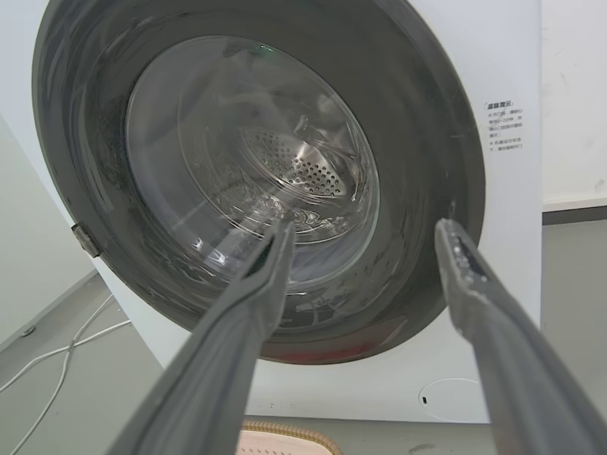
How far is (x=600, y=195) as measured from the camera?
0.78 meters

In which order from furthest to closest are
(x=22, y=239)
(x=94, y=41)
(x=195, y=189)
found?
(x=22, y=239)
(x=195, y=189)
(x=94, y=41)

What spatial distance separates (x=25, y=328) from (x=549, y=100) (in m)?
1.59

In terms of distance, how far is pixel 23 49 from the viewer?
0.42m

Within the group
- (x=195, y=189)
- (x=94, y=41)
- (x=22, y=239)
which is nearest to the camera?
(x=94, y=41)

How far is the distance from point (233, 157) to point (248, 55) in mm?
148

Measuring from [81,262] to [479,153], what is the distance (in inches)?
56.22

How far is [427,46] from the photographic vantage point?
0.24 m

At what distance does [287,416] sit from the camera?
67.8 centimetres

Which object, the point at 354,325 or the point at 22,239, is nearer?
the point at 354,325

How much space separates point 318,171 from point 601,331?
0.62m

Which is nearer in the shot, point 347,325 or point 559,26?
point 347,325

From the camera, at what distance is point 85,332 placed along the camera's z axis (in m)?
1.22

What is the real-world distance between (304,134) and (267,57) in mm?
97

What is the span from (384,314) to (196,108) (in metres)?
0.32

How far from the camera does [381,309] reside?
40.8 cm

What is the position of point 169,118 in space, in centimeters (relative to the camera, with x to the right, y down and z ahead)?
(-15.3, -12.6, 43.4)

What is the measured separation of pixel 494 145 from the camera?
307mm

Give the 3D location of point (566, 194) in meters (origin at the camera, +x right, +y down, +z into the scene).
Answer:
(0.653, -0.081, 0.803)

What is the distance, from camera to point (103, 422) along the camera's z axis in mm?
864

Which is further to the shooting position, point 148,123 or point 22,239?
point 22,239

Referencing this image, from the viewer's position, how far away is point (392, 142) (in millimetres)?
307

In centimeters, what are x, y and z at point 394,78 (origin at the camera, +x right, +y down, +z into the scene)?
(7.0, -11.7, 27.0)
